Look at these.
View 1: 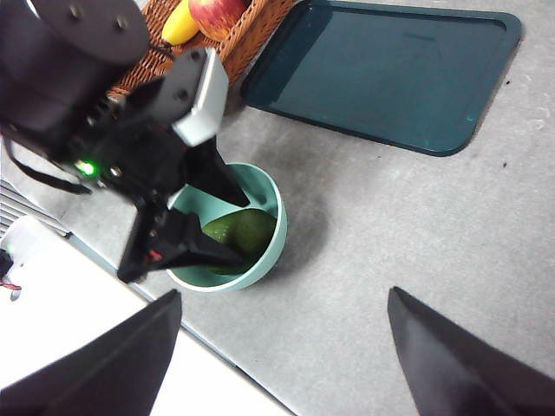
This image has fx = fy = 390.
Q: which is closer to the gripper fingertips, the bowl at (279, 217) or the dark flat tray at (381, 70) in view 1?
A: The bowl
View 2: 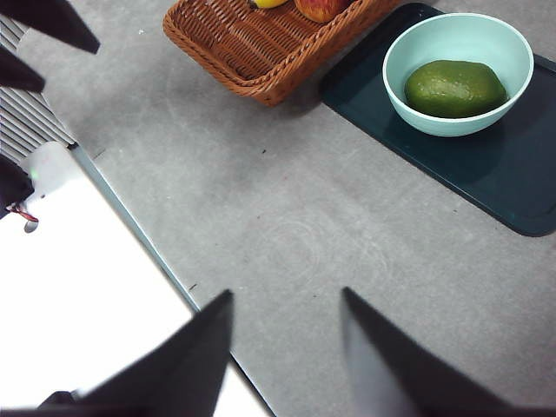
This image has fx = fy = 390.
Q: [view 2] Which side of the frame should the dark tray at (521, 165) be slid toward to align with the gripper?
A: Left
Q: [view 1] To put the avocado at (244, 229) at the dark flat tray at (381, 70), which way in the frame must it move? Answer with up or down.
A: Up
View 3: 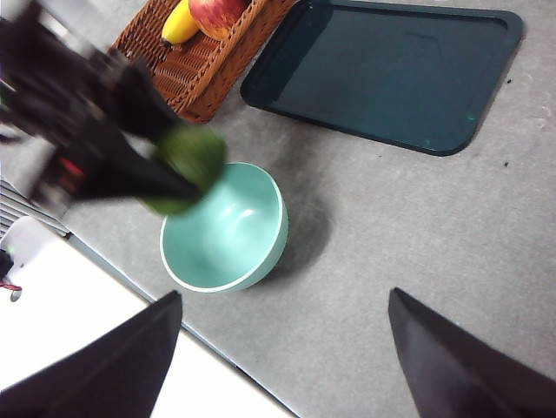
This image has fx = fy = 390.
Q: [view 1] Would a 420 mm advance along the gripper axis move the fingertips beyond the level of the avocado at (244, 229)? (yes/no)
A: Yes
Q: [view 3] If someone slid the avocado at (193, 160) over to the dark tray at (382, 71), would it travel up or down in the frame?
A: Up
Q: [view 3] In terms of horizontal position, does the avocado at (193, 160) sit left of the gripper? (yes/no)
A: Yes
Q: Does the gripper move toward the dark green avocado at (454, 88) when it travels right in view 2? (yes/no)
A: Yes
